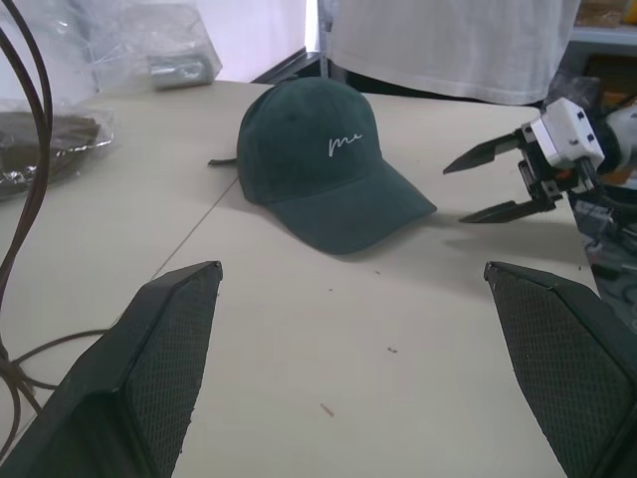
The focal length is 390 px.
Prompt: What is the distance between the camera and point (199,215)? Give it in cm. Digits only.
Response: 42.8

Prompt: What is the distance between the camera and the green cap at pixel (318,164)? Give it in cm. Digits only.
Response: 40.2

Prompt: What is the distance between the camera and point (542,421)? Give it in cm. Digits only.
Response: 7.8

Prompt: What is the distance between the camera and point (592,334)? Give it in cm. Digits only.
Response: 6.5

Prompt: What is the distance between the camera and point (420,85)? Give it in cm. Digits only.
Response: 72.1

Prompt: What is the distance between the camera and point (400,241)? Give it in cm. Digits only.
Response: 39.2

